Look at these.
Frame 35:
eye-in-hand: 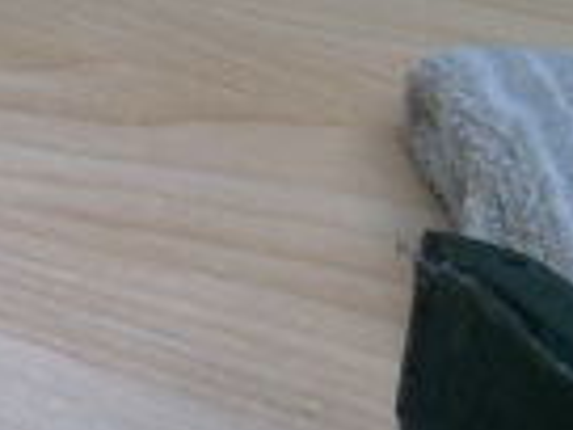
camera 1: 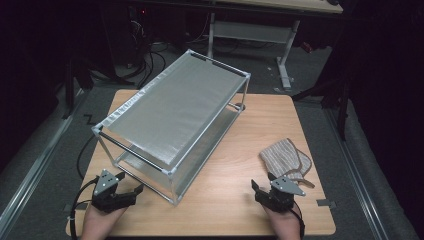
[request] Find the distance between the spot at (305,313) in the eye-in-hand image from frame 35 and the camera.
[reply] Approximately 17.1 centimetres
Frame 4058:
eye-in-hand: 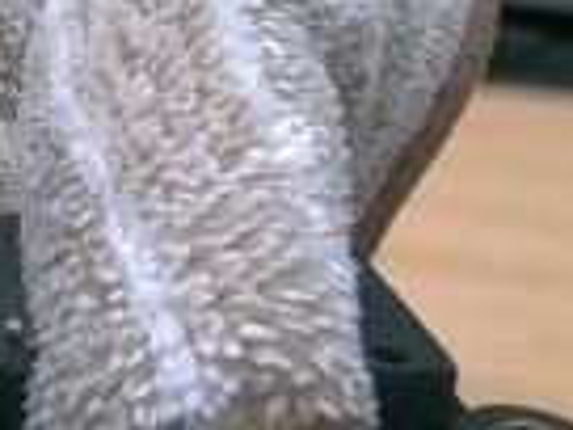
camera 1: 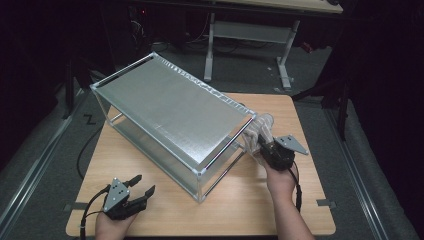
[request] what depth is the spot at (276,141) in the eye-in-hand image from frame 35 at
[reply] Approximately 20.5 centimetres
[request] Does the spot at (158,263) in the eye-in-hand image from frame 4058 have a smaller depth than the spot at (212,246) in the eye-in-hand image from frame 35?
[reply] Yes
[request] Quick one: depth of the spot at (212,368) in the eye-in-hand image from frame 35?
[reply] Approximately 15.7 centimetres
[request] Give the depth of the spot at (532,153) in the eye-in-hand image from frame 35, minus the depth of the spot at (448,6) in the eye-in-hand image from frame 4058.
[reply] 4.6 centimetres
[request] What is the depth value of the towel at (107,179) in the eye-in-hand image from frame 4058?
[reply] Approximately 8.2 centimetres
